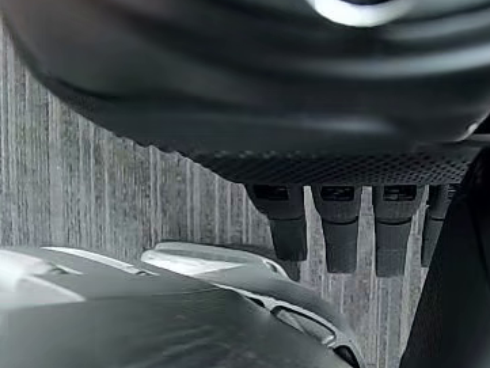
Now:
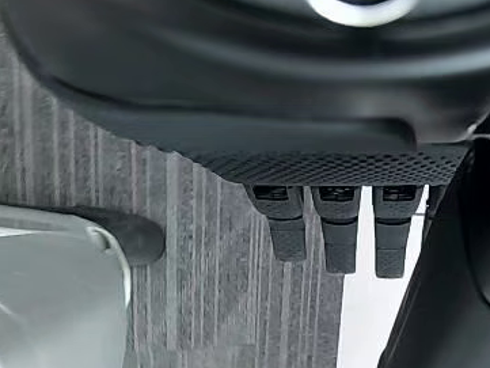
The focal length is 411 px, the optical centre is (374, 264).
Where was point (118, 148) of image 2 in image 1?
hidden
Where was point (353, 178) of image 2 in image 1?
on the gripper
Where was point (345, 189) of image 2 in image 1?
on the gripper
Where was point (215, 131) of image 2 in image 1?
on the gripper
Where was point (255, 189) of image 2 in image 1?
on the gripper
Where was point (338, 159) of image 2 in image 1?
on the gripper
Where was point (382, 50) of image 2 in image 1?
on the gripper
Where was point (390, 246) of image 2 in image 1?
on the gripper
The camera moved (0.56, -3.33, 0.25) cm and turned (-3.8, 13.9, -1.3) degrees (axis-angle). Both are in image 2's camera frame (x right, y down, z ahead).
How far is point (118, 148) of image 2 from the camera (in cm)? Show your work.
Same point in image 1: hidden, so can't triangulate
Estimated depth ~ 50.8 cm
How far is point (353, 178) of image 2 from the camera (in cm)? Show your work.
Same point in image 1: it moves with the camera, so can't triangulate
Estimated depth ~ 10.6 cm
